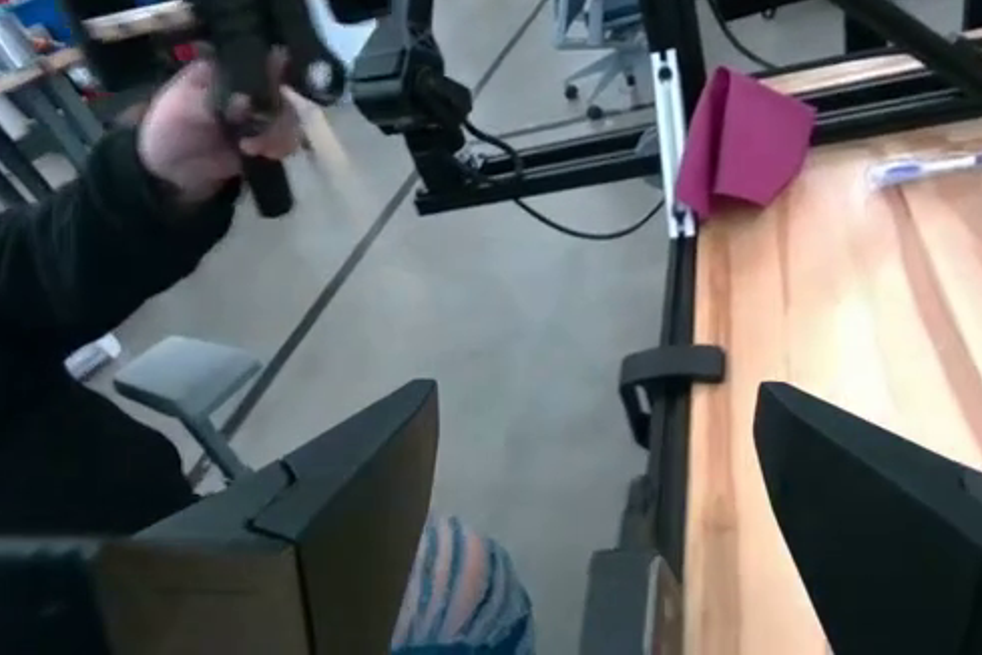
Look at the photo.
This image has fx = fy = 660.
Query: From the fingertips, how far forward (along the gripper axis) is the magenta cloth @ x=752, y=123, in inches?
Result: approximately 15.7 inches
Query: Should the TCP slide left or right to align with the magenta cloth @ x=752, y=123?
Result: right
